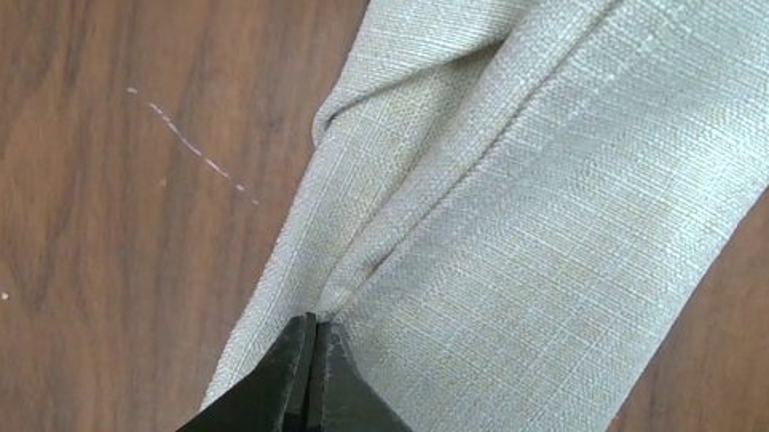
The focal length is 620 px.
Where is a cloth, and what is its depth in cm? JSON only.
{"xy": [602, 45], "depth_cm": 11.8}
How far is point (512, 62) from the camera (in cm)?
12.5
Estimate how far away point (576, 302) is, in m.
0.138
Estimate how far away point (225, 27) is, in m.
0.154
